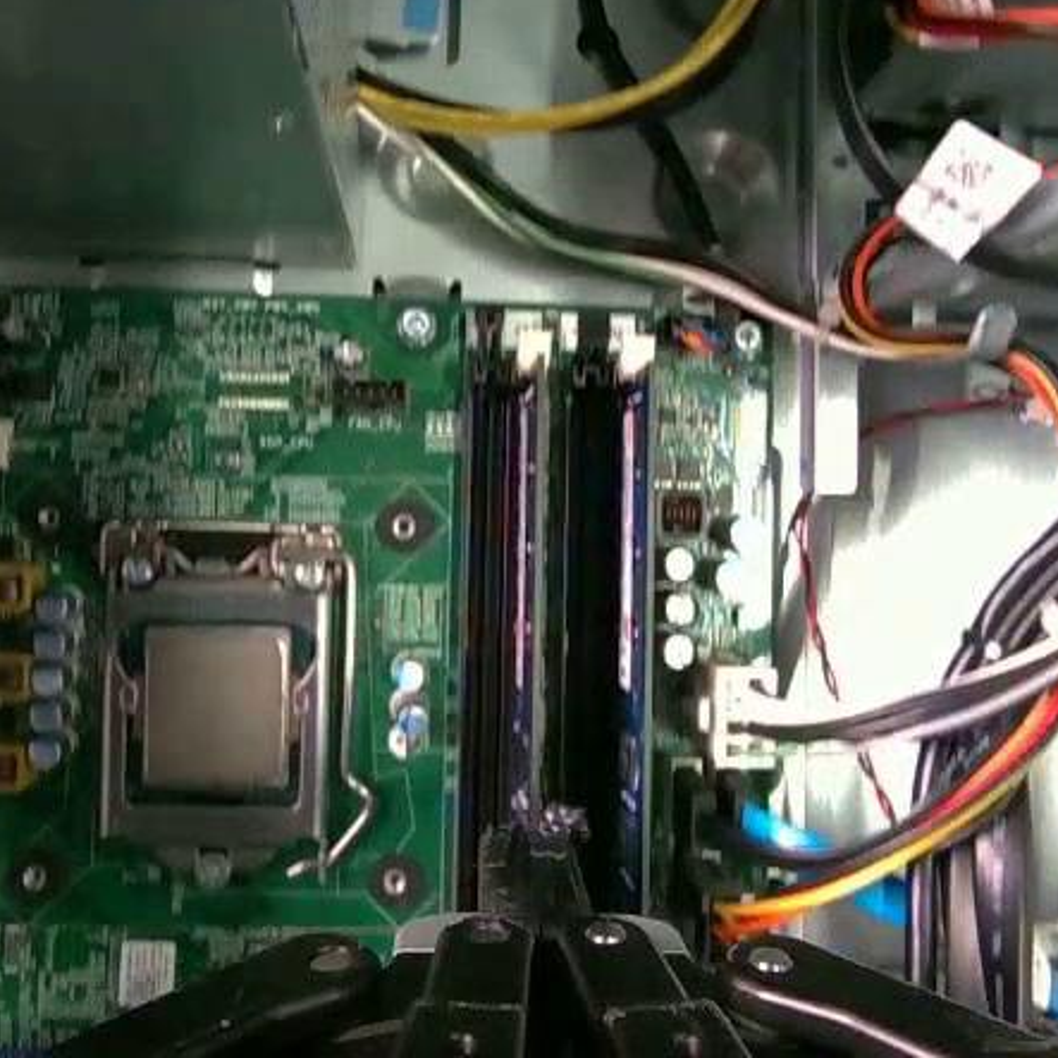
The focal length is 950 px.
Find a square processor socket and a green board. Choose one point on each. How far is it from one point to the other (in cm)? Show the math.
Square processor socket: at (216, 681), depth ≈ 19.4 cm
Green board: at (156, 407), depth ≈ 20.2 cm
Difference in the image plane ≈ 5.9 cm
Depth difference = 20.2 - 19.4 = 0.8 cm
Total distance = √(difference in the image plane² + depth difference²) = √(5.9² + 0.8²) = 6.0 cm
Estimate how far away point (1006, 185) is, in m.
0.132
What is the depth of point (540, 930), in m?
0.111
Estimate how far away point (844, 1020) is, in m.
0.088
